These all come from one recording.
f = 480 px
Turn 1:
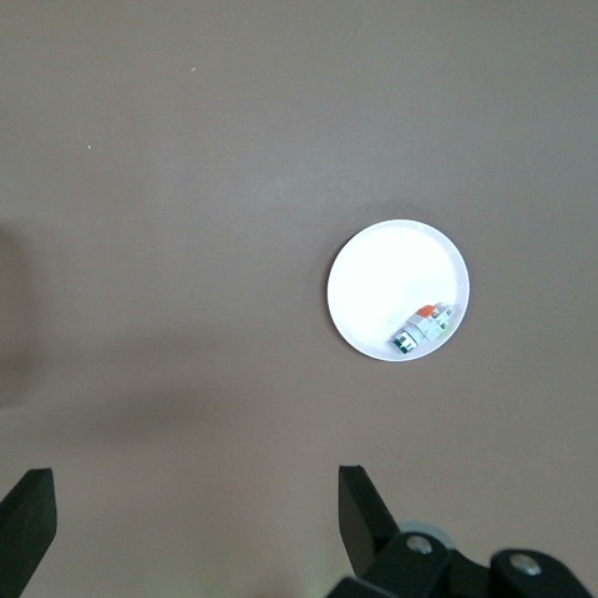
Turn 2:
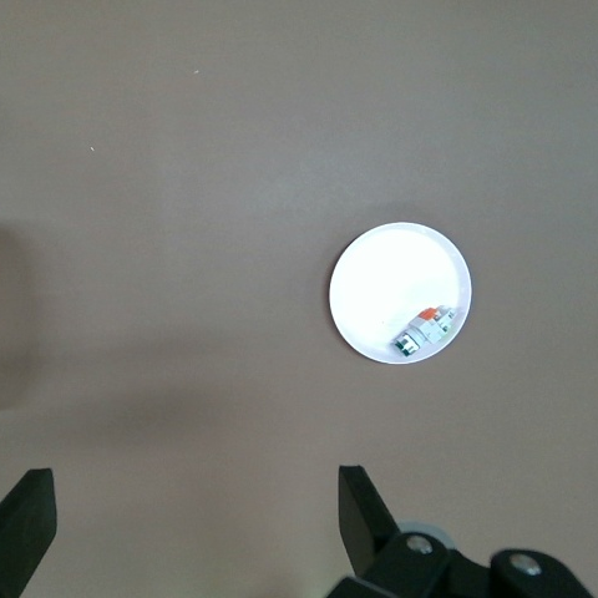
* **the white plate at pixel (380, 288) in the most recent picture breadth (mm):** 187
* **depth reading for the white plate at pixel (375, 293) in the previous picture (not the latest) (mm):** 641
